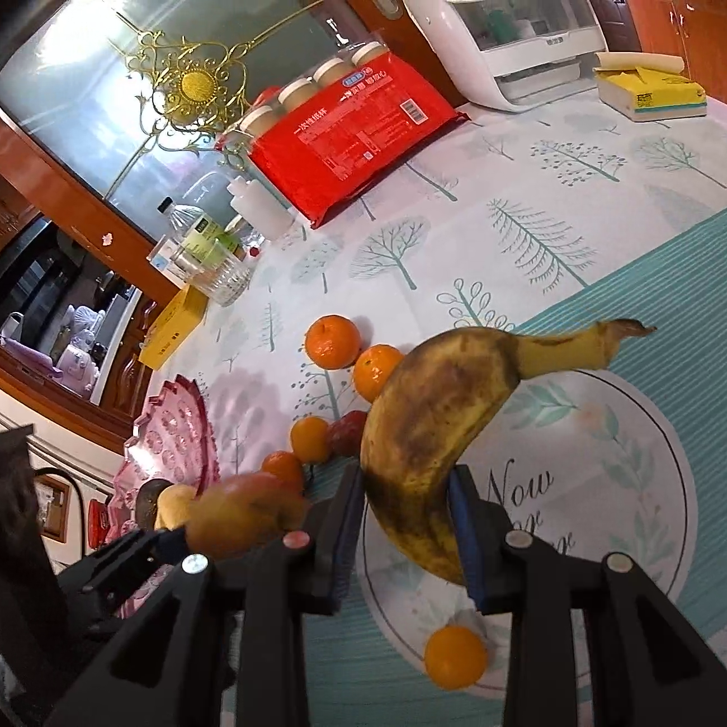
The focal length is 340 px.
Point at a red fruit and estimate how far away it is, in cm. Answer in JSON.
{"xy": [347, 433], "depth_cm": 21.2}
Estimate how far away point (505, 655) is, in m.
0.132
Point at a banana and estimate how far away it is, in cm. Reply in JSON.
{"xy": [446, 390], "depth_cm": 9.5}
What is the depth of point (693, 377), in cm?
14.5
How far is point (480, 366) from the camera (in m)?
0.091
